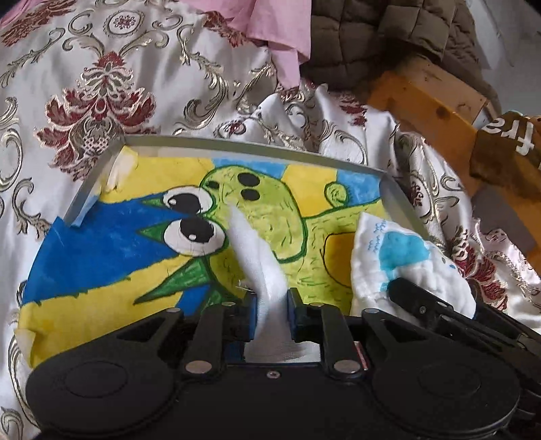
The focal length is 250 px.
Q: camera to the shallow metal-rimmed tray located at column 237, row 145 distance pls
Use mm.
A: 271
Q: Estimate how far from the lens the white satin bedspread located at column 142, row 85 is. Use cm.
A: 24.7
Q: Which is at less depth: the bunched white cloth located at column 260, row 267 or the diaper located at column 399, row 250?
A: bunched white cloth
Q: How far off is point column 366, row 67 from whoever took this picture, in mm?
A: 423
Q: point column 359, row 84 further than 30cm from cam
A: Yes.
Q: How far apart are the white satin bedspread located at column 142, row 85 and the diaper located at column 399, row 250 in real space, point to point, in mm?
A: 335
